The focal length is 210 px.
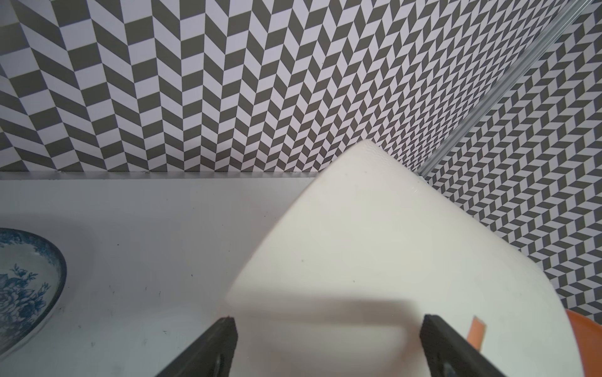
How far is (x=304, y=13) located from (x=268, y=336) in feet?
1.188

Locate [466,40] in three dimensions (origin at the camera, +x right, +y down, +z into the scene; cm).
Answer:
(32.4, -32.8, 45.9)

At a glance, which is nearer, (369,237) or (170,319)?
(369,237)

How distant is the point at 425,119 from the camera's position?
619mm

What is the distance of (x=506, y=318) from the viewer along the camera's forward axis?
110 millimetres

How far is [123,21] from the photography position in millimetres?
226

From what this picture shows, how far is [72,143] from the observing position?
0.283 meters

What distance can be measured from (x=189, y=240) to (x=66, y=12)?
25.4 cm

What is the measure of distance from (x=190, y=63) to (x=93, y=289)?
0.277 meters

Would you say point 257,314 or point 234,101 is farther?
point 234,101

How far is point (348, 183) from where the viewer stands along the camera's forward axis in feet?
0.399

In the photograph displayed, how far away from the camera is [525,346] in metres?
0.106

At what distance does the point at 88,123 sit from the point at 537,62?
38.34 inches

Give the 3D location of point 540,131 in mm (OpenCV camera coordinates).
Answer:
(614, -182, 582)

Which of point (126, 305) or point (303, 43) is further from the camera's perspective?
point (303, 43)

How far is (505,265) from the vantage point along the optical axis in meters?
0.135

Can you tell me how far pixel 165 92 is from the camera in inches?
11.32

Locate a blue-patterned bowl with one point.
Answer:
[25, 281]
